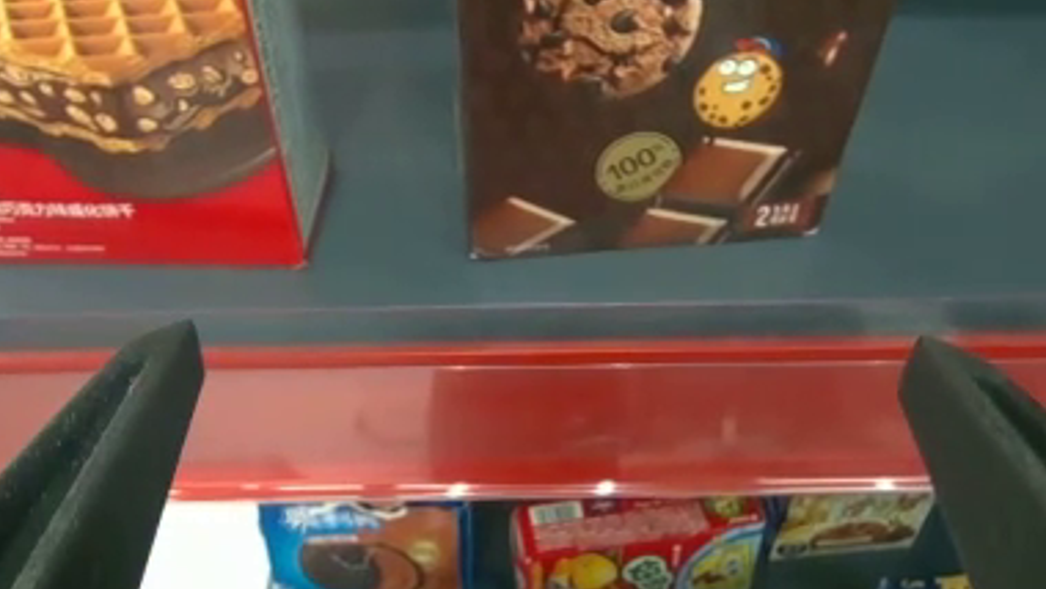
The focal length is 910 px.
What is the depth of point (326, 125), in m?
0.255
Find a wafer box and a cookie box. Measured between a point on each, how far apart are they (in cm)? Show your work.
Wafer box: pixel (70, 72), depth ≈ 18.2 cm
Cookie box: pixel (684, 59), depth ≈ 17.2 cm
Difference in the image plane ≈ 12.2 cm
Depth difference = 18.2 − 17.2 = 1.0 cm
Total distance = √(difference in the image plane² + depth difference²) = √(12.2² + 1.0²) = 12.2 cm
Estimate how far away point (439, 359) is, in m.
0.202
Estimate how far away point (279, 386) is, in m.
0.206
